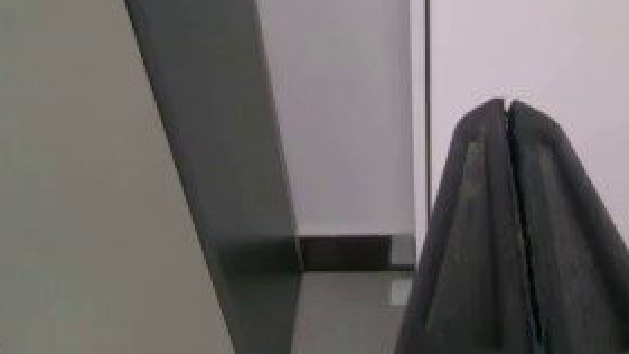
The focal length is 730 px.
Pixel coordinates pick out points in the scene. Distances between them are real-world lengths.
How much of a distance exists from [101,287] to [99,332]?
0.218 feet

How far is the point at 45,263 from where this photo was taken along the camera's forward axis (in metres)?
0.623

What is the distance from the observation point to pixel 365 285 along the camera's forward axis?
0.951 metres

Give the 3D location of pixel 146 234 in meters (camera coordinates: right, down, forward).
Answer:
(-0.122, 0.042, 0.584)

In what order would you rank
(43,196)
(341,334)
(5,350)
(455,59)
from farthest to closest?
(341,334) > (5,350) > (43,196) > (455,59)

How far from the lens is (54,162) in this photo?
0.540 meters

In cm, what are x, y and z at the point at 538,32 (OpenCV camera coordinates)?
(13.3, -8.6, 42.5)

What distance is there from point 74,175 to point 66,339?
0.214m

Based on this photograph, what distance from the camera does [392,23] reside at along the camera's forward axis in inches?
28.61

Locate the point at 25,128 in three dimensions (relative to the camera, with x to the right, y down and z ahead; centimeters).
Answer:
(-18.4, -3.2, 52.1)

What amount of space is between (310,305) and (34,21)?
562 millimetres

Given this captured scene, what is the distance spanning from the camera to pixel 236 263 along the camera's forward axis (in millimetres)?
656

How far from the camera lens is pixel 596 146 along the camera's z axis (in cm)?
48.2

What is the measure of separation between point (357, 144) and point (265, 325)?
0.221 meters

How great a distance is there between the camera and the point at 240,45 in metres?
0.661

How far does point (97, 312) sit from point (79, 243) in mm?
91

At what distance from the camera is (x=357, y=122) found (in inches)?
32.19

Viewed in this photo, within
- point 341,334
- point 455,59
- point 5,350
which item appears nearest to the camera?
point 455,59

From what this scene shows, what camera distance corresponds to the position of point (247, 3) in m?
0.689

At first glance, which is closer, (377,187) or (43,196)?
(43,196)

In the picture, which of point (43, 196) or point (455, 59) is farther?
point (43, 196)

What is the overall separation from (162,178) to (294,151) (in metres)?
0.329

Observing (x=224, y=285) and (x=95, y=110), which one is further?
(x=224, y=285)
